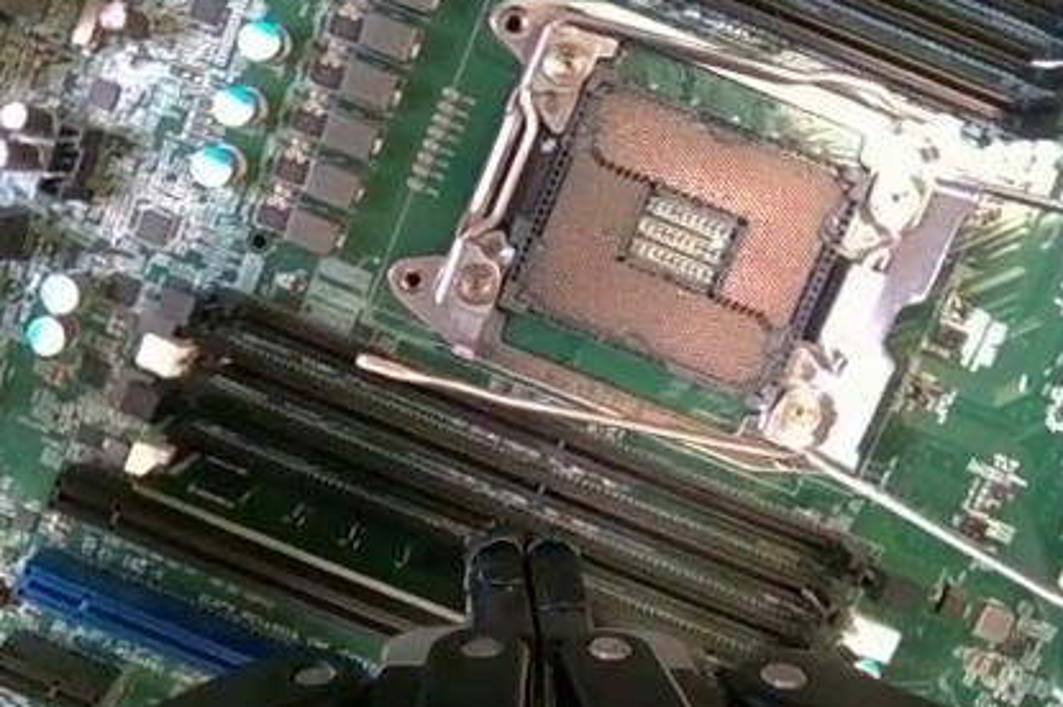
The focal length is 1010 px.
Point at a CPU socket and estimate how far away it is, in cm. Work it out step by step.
Pixel: (669, 231)
Edge pixels: (491, 156), (900, 306)
Size in pixels = √((900 − 491)² + (306 − 156)²) = 436 px
Actual size ≈ 8.4 cm
Distance = focal length × actual size ÷ size in pixels = 1010 × 8.4 ÷ 436 = 19.5 cm
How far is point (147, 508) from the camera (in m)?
0.206
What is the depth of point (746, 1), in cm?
19.4
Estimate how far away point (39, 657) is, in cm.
21.4
